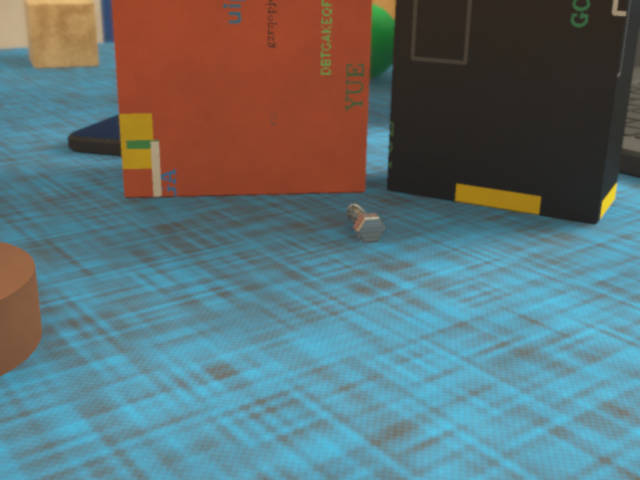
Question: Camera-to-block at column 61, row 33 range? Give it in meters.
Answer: 0.658m

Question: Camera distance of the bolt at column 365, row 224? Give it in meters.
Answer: 0.287m

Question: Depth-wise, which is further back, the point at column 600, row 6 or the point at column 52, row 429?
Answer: The point at column 600, row 6

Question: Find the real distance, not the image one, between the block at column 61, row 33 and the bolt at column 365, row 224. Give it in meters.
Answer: 0.461m

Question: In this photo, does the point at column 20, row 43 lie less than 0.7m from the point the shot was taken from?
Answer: No

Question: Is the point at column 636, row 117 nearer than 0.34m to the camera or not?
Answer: No

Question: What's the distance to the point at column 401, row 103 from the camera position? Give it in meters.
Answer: 0.336m

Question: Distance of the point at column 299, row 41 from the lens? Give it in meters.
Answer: 0.323m

